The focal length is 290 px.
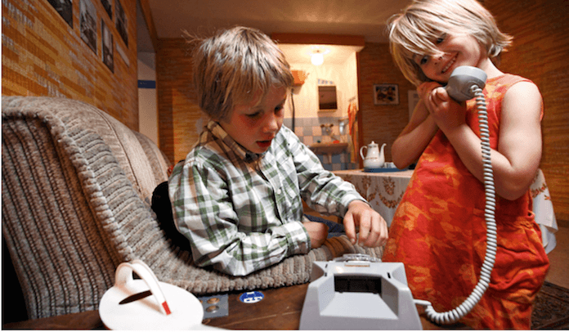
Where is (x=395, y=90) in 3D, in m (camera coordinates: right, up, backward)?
(1.88, 1.28, -5.01)

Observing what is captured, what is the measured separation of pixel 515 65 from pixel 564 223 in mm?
1747

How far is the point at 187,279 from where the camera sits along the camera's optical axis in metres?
0.57

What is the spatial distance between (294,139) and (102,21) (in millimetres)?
1525

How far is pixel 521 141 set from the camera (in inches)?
22.1

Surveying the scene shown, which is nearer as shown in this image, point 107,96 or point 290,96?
point 107,96

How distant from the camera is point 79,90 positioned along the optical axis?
129cm

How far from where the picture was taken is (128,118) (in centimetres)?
246

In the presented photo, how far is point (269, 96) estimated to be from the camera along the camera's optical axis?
656 millimetres

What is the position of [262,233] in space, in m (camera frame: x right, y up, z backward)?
(-0.05, -0.16, -0.70)

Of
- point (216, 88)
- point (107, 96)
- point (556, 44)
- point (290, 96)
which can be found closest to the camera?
point (216, 88)

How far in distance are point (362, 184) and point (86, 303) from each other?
1824 millimetres

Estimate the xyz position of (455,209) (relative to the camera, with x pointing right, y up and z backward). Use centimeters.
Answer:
(38, -10, -66)

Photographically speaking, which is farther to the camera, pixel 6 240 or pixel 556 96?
pixel 556 96

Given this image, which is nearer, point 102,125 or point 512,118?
point 512,118

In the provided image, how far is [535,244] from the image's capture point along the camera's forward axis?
0.61m

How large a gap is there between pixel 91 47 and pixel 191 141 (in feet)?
10.1

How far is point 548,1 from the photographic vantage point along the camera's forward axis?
2957mm

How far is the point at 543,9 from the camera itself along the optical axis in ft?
9.84

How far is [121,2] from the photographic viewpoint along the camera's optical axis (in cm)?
223

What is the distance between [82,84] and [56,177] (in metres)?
1.05

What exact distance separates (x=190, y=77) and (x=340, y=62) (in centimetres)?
258

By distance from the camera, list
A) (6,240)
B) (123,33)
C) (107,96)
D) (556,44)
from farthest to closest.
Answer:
(556,44) → (123,33) → (107,96) → (6,240)
